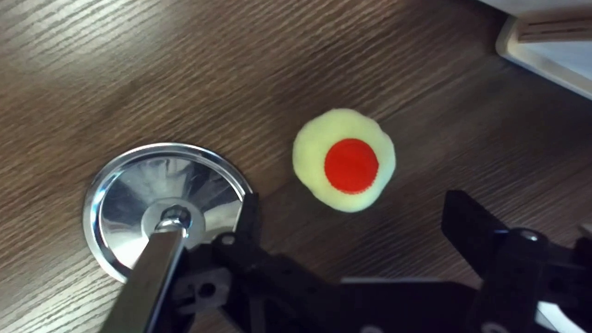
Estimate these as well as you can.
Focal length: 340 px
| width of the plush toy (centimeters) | 5.8 |
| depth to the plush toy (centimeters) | 18.0 |
